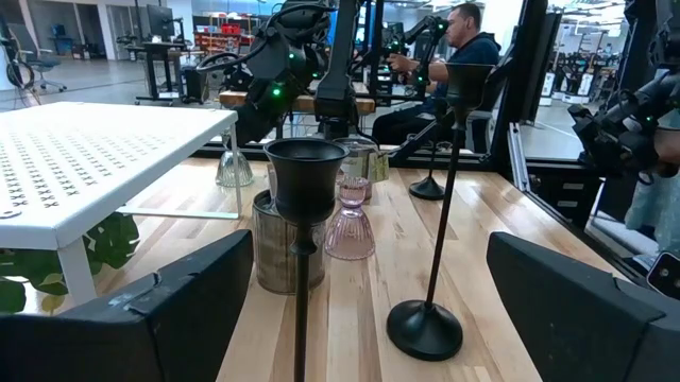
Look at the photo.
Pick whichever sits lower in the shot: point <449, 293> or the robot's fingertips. point <449, 293>
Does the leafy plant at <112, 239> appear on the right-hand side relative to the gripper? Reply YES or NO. NO
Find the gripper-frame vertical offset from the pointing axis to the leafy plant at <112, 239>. down by 0.09 m
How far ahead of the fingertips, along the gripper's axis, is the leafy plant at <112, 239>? 0.19 m
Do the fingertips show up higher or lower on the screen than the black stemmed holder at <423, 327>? higher
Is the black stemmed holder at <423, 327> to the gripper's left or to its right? right
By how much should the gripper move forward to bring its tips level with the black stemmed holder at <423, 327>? 0.15 m
